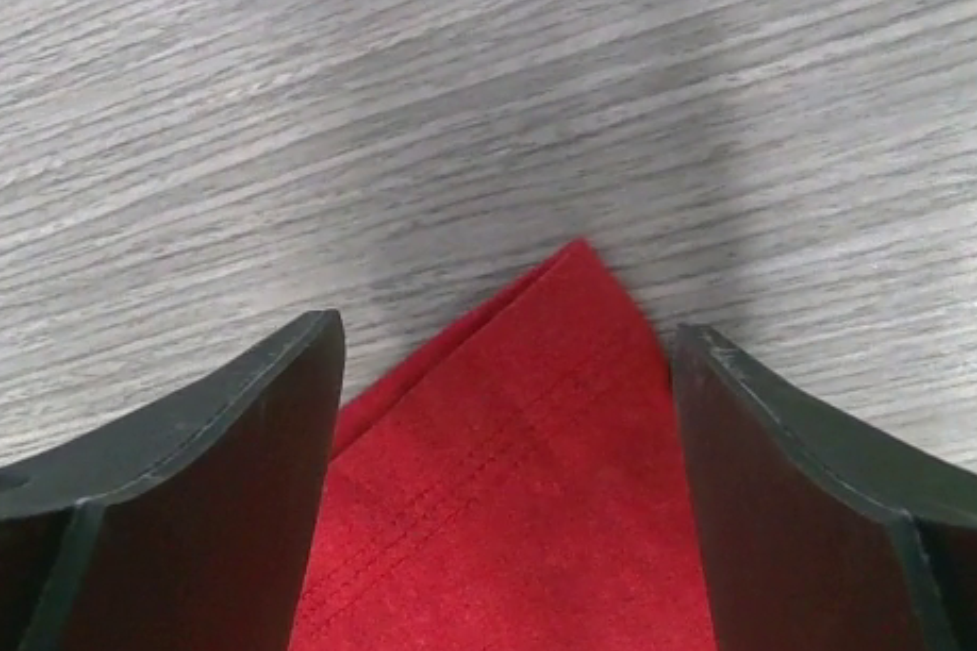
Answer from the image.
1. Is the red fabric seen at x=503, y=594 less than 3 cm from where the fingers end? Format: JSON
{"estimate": false}
